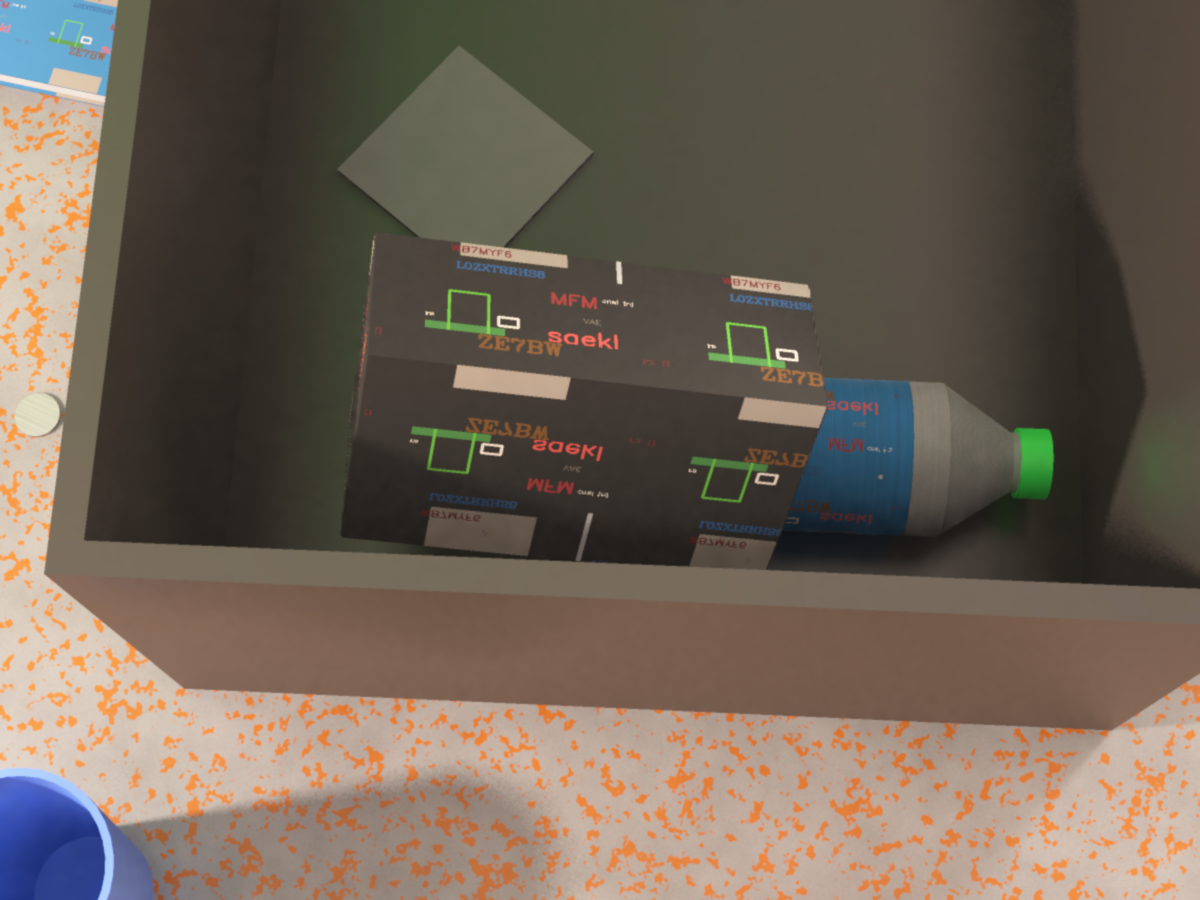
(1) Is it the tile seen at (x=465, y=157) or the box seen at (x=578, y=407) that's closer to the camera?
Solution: The box
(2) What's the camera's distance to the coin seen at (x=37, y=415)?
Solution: About 90.3 cm
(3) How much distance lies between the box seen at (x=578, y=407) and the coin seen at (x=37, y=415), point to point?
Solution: About 31.2 cm
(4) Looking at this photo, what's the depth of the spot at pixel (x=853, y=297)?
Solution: About 91.4 cm
